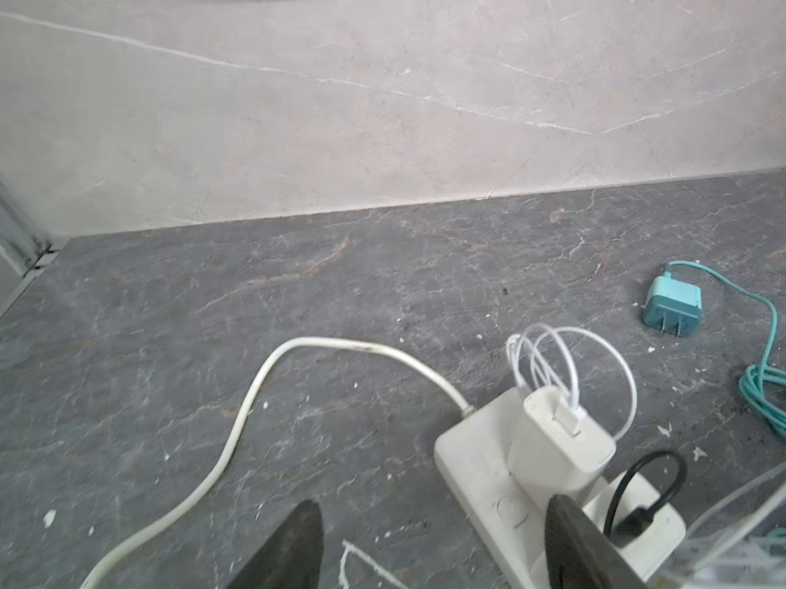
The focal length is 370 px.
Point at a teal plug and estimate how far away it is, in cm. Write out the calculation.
Position in the image: (672, 304)
Opposite edges: (664, 332), (684, 281)
Size in the image = sqrt((684 - 664)^2 + (332 - 281)^2) = 55 px
Real size: about 4.9 cm
Distance from the camera = focal length * real size / size in the image = 370 * 4.9 / 55 = 33.0 cm
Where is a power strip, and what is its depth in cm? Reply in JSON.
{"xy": [507, 517], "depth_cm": 21.6}
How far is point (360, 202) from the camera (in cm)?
50.5
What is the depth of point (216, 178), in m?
0.465
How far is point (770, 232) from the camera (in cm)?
44.5
